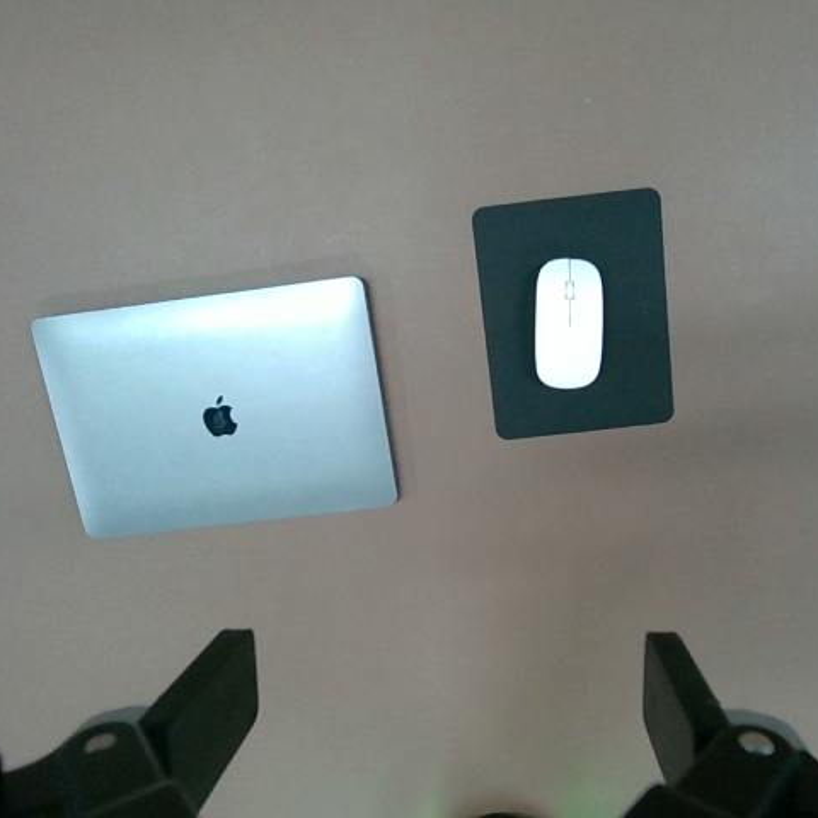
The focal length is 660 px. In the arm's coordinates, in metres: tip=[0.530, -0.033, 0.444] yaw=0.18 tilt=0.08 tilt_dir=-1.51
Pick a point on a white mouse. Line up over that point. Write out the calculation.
White mouse: pixel (571, 282)
Spot straight below the gripper: (484, 401)
Gap right in the image ≈ 0.077 m
Gap up in the image ≈ 0.106 m
Image right, in the arm's axes = (cos(yaw), sin(yaw)) = (cos(0.18), sin(0.18)) = (0.984, 0.179)
Image up, in the arm's axes = (-sin(yaw), cos(yaw)) = (-0.179, 0.984)
Move = gap right × image right + gap up × image up = 0.077 × (0.984, 0.179) + 0.106 × (-0.179, 0.984) = (0.057, 0.118) m
New position = tip + move = (0.530, -0.033) + (0.057, 0.118) = (0.587, 0.085) m
Length of the move = √(0.057² + 0.118²) = 0.131 m
Lined up before moving (within 0.02 m)? 0.131 ≥ 0.02, so no
